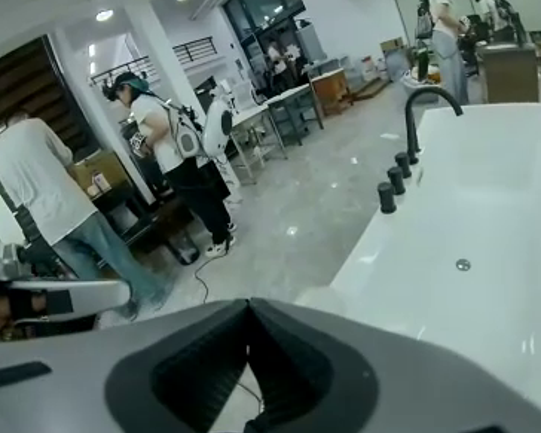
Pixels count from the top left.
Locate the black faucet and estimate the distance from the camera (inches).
(412, 127), 28 inches
